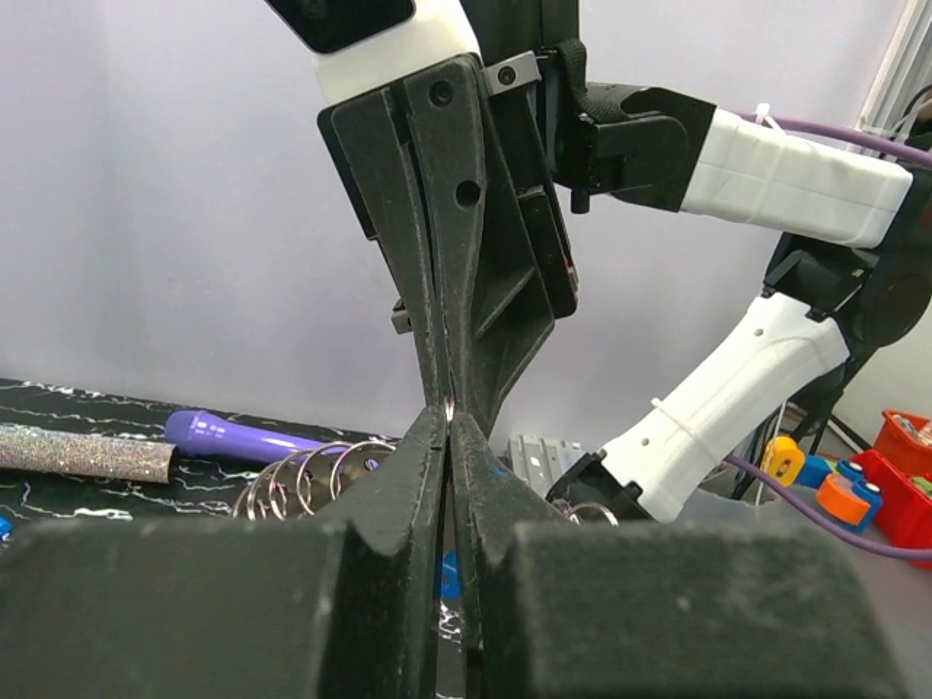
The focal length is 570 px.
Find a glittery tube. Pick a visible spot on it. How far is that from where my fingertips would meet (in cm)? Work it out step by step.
Where the fingertips would meet: at (448, 423), depth ≈ 14.9 cm
Glittery tube: at (26, 447), depth ≈ 53.6 cm
Ahead = object depth - fingertip depth = 53.6 - 14.9 = 38.7 cm
Right of the fingertips ≈ -40.5 cm
Down from the fingertips ≈ 7.1 cm
Total distance = √(ahead² + right² + down²) = √(38.7² + (-40.5)² + 7.1²) = 56.5 cm
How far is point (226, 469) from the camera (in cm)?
60.9
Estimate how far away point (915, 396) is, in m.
2.44
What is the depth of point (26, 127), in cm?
60.9
